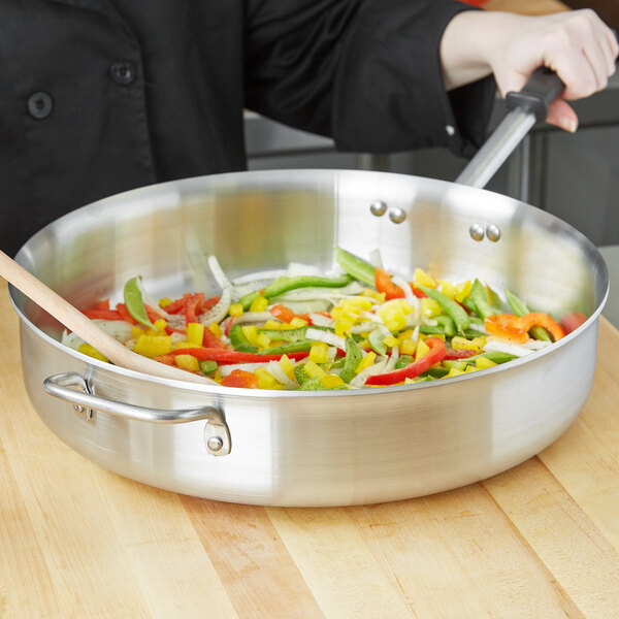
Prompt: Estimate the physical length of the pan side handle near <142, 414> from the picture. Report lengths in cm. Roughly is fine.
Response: approximately 11 centimetres

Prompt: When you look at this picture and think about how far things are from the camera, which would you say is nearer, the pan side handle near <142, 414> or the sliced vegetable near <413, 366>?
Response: the pan side handle

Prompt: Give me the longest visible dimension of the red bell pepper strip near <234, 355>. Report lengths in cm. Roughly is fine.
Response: approximately 9 centimetres

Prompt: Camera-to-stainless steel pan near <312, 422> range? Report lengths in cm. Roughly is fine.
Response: approximately 87 centimetres

